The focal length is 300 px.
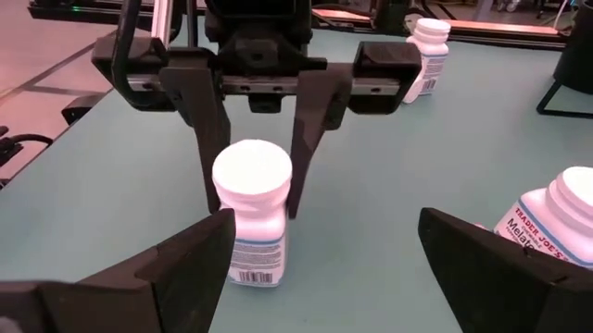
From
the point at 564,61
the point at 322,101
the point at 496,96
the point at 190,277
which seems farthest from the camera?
the point at 564,61

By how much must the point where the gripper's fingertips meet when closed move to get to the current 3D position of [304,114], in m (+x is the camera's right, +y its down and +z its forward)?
(-0.007, -0.048, 0.055)

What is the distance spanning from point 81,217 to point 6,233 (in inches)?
1.81

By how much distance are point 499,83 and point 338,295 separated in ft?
1.32

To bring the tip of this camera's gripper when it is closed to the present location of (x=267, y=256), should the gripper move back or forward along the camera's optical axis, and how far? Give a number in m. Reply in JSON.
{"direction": "forward", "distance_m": 0.046}

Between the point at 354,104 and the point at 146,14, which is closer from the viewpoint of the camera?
the point at 354,104

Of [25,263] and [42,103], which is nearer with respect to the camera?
[25,263]

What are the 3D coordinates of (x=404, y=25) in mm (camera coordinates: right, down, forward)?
(186, -247, 519)

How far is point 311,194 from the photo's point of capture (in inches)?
10.03

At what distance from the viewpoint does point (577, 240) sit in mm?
159

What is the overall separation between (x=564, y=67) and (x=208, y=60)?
50.9 centimetres

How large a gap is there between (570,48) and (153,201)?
1.838 ft

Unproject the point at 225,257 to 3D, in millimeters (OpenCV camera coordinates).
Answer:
(-23, 29, 95)

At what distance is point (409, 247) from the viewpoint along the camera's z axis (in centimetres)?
22.1

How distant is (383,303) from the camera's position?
7.48 inches

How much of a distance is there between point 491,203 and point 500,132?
0.397ft

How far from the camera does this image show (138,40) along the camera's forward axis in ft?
0.55

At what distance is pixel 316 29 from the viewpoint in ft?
1.73

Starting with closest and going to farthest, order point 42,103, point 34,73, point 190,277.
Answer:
point 190,277 < point 42,103 < point 34,73

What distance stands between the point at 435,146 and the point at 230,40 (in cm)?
23.7

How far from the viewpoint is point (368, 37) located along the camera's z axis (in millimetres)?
513

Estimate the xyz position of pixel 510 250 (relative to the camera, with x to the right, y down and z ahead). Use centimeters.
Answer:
(5.1, 2.0, 7.1)

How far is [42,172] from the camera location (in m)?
0.25

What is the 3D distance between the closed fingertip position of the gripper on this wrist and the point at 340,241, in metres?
0.12

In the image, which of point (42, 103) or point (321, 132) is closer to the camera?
point (321, 132)

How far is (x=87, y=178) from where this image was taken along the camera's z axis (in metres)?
0.25

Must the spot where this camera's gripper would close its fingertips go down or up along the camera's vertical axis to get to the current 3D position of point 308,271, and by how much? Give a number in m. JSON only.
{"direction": "down", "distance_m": 0.052}
